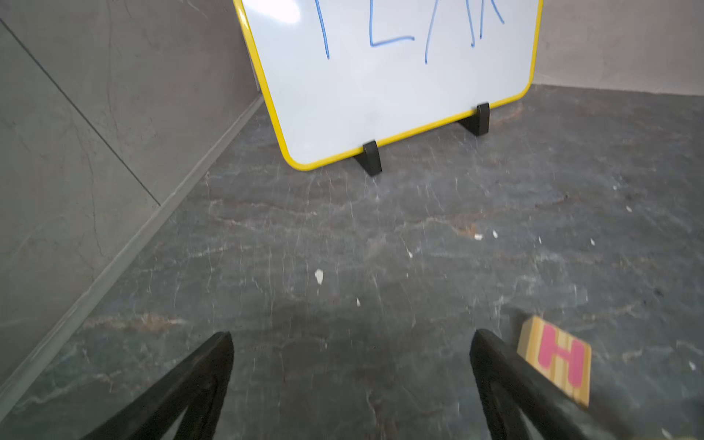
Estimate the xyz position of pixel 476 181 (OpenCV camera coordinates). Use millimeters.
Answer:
(121, -26, 238)

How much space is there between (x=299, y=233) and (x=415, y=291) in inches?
4.02

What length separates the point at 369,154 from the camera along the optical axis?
0.761ft

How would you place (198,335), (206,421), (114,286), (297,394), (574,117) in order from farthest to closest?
(574,117), (114,286), (198,335), (297,394), (206,421)

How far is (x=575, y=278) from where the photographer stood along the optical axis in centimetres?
17.6

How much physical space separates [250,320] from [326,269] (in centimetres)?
5.9

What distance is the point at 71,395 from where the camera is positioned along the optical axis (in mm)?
143

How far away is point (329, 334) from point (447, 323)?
0.252 ft

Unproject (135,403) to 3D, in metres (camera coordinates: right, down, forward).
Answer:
(-0.055, 0.046, 0.062)

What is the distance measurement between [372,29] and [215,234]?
0.211 m

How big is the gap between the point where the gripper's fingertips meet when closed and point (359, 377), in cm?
6.3

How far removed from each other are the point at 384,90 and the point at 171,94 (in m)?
0.251

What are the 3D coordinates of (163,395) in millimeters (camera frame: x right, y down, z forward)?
(-50, 46, 65)

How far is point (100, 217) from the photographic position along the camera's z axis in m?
0.232

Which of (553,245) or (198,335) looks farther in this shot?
(553,245)

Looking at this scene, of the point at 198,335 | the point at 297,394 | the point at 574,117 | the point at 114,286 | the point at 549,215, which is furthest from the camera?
the point at 574,117

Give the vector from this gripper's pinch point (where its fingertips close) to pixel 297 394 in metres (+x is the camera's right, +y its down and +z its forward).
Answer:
(-0.031, 0.047, 0.044)

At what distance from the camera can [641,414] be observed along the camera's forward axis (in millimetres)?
129

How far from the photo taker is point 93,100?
217 mm

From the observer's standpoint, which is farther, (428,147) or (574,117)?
(574,117)

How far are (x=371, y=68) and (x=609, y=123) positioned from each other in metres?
0.295

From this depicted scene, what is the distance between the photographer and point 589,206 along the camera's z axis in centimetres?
21.5

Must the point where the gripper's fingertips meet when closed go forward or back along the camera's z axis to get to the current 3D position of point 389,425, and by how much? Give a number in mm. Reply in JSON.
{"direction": "forward", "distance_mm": 34}

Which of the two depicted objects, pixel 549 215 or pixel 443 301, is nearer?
pixel 443 301

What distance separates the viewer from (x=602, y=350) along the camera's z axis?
148 millimetres

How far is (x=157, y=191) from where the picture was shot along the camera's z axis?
11.22 inches

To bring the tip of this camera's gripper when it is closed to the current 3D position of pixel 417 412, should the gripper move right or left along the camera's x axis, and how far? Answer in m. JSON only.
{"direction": "right", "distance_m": 0.036}
